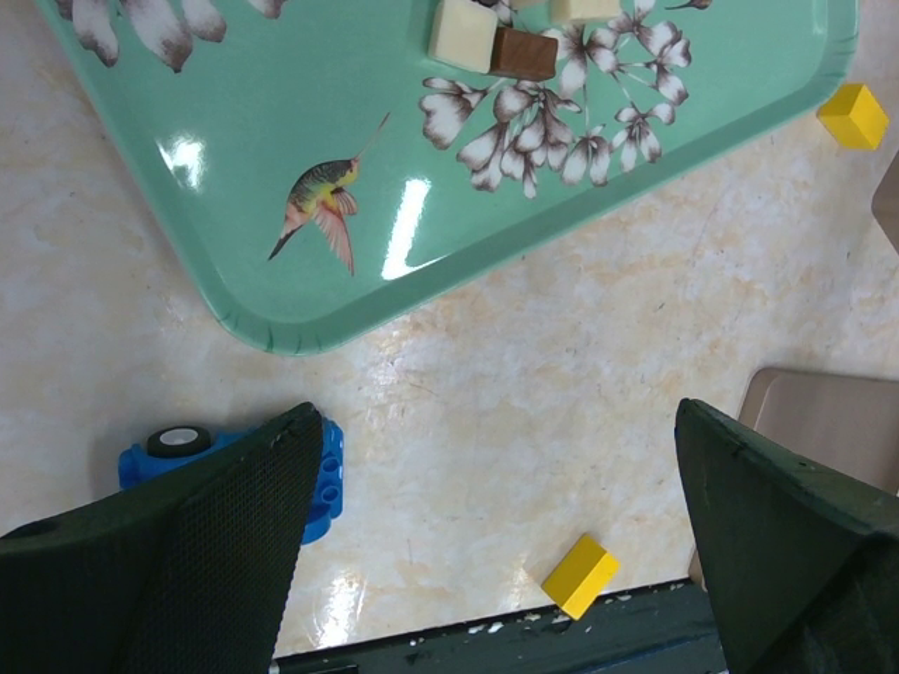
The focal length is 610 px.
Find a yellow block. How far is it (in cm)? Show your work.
Location: (586, 569)
Opposite edges: (558, 604), (603, 549)
Size in the image = sqrt((603 - 558)^2 + (604 - 549)^2) = 71 px
Physical size: about 4.9 cm
Distance from the camera = focal length * physical size / size in the image = 610 * 4.9 / 71 = 42.1 cm
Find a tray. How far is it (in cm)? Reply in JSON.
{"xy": [242, 115], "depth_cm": 24.7}
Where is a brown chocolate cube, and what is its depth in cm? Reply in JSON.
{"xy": [524, 49], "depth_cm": 28.5}
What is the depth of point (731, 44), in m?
0.374
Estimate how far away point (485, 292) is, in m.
0.337
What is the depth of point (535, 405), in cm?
38.1
